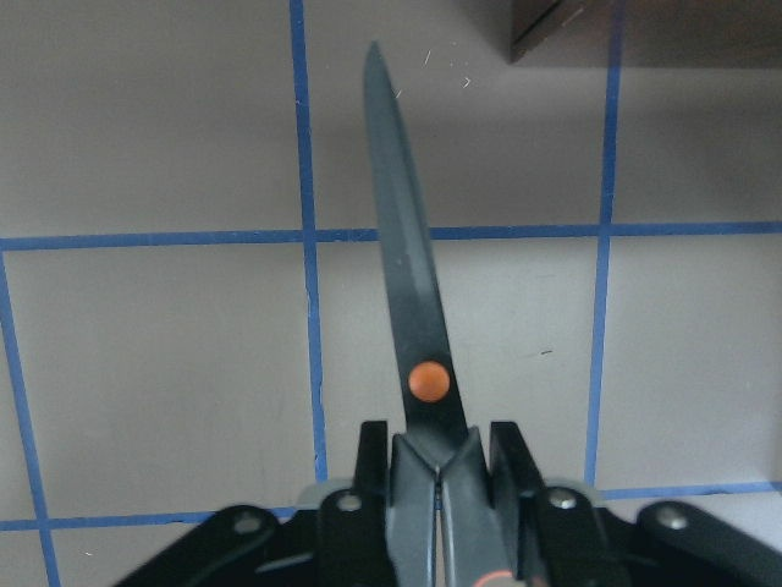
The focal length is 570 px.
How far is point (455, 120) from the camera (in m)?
0.44
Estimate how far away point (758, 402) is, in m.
0.49
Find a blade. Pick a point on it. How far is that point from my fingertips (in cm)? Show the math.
Where the fingertips would meet: at (438, 498), depth ≈ 16.0 cm
Blade: at (435, 424), depth ≈ 14.0 cm
Ahead = object depth - fingertip depth = 14.0 - 16.0 = -2.0 cm
Right of the fingertips ≈ -0.2 cm
Down from the fingertips ≈ -2.6 cm
Straight-line distance = √(ahead² + right² + down²) = √((-2.0)² + (-0.2)² + (-2.6)²) = 3.3 cm
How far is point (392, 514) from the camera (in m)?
0.14
